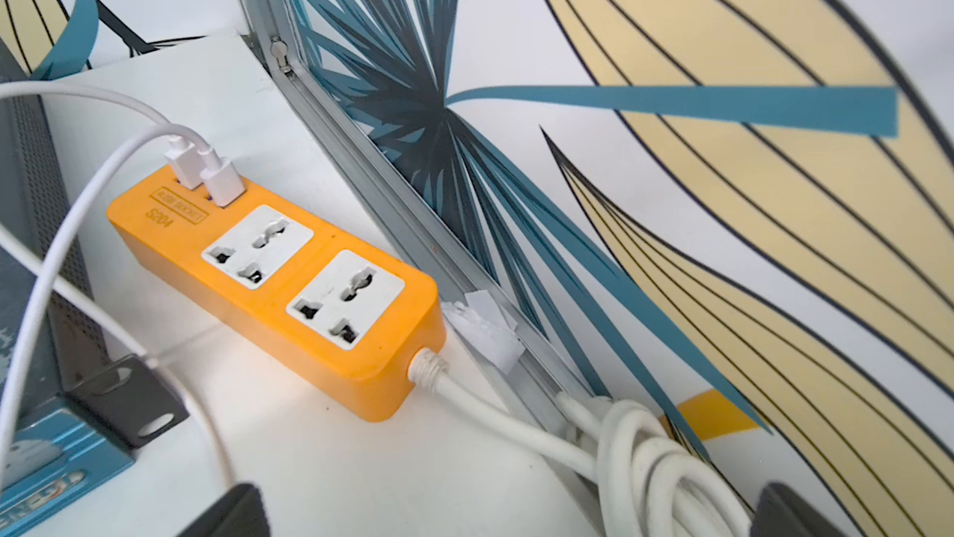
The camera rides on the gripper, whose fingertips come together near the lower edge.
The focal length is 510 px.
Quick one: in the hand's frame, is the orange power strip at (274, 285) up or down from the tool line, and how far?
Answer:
Down by 2.5 centimeters
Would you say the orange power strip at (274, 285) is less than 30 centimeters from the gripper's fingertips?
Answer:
Yes
